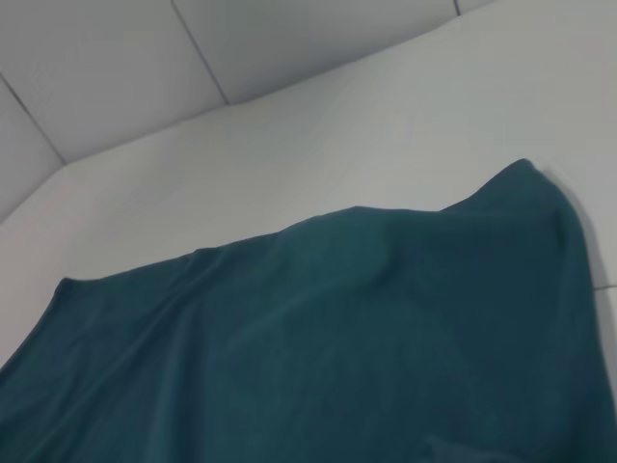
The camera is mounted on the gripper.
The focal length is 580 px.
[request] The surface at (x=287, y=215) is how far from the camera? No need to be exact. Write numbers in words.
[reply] Twenty-two inches
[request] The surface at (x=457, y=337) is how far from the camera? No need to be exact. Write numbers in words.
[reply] Thirteen inches
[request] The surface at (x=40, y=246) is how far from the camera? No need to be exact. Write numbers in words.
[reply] Thirty-two inches
